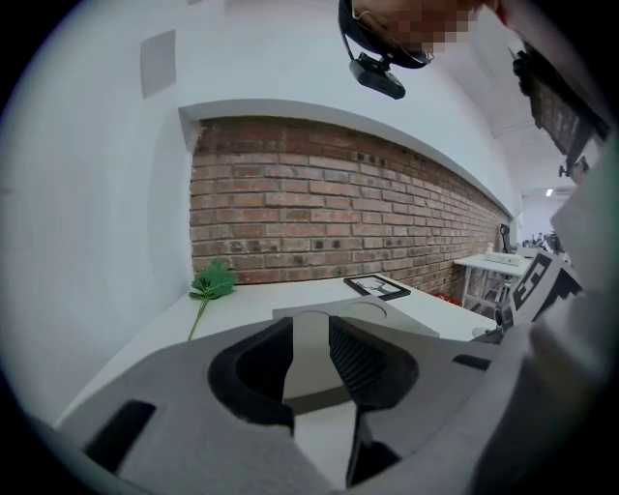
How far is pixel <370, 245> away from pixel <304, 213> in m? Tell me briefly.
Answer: Straight line: 0.347 metres.
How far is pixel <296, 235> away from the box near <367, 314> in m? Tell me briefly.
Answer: Straight line: 0.398 metres.
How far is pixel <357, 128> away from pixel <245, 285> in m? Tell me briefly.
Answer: Straight line: 0.820 metres.
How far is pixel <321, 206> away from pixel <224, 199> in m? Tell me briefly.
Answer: Straight line: 0.380 metres.
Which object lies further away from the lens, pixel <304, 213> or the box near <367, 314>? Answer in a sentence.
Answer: Pixel <304, 213> is more distant.
